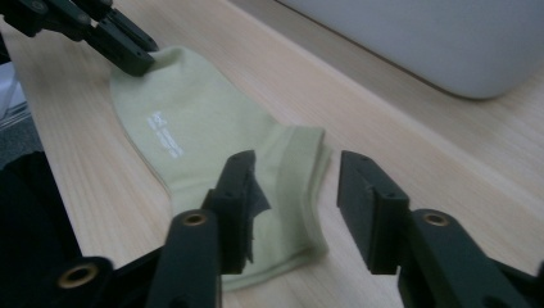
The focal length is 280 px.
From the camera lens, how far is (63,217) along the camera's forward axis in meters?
0.259

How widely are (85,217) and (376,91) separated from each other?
20.2cm

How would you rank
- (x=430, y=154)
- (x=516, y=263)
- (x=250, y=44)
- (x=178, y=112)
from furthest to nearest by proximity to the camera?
(x=250, y=44) > (x=178, y=112) > (x=430, y=154) > (x=516, y=263)

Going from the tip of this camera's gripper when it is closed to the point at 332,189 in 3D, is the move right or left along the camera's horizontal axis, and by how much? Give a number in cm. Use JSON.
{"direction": "right", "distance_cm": 2.6}

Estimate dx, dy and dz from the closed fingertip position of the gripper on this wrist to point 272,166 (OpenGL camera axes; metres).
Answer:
(-0.008, -0.001, -0.052)

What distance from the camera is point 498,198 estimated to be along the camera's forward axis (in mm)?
149

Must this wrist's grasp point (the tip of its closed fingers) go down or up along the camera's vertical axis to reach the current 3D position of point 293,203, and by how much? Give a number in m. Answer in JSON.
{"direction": "down", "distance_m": 0.020}

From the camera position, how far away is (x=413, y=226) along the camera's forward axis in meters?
0.064

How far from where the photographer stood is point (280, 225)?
0.479ft

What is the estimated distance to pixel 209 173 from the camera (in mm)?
168

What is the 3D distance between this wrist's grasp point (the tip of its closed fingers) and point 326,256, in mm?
54

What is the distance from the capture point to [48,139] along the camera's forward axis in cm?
19.3

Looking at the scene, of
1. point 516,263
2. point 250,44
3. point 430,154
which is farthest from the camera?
point 250,44

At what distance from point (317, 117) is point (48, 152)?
18.2cm

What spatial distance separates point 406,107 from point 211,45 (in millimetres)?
166

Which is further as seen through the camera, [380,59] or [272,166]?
[380,59]

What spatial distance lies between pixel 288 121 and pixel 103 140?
0.126 m

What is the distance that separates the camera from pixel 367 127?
0.593ft

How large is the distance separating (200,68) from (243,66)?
3.5 centimetres

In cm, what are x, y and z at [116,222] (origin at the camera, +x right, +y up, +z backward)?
(-8.6, -3.8, -15.4)

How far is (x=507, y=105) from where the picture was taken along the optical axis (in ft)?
0.603

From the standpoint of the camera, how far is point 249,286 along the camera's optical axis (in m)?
0.132

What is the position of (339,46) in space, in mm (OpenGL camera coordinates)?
(56, 88, -229)

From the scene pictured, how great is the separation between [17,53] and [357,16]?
0.302m

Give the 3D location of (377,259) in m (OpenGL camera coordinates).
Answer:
(0.027, -0.027, -0.072)

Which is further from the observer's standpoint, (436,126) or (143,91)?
(143,91)
